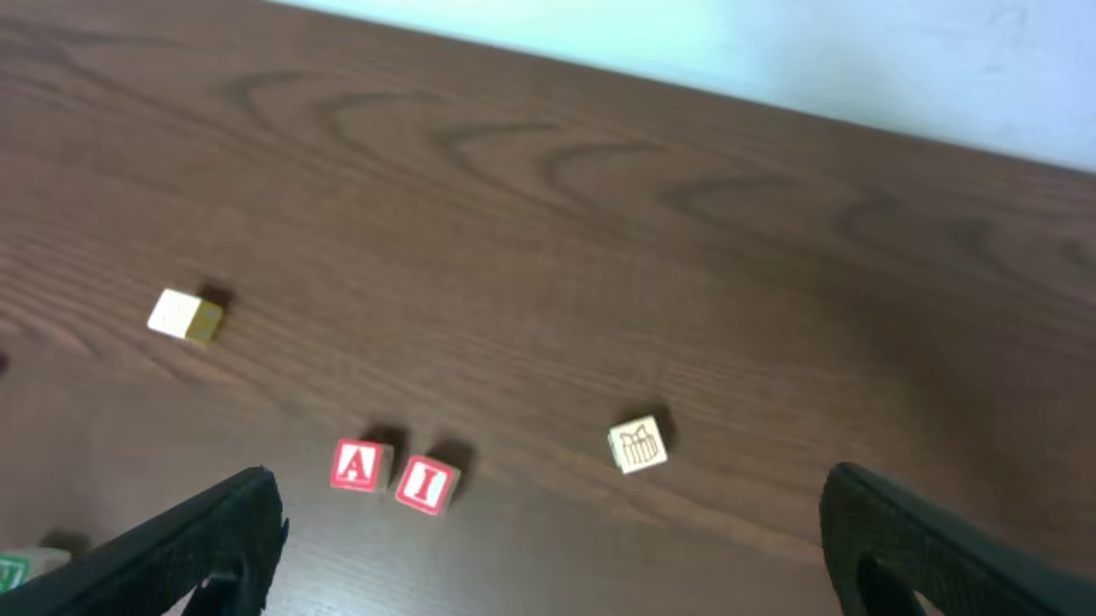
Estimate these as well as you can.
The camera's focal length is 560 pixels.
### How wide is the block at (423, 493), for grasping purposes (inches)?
roughly 1.3 in

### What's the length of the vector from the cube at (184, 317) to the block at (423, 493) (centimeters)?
Roughly 21.8 cm.

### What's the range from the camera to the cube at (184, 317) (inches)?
Estimated at 15.6 in.

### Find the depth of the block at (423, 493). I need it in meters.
0.357 m from the camera.

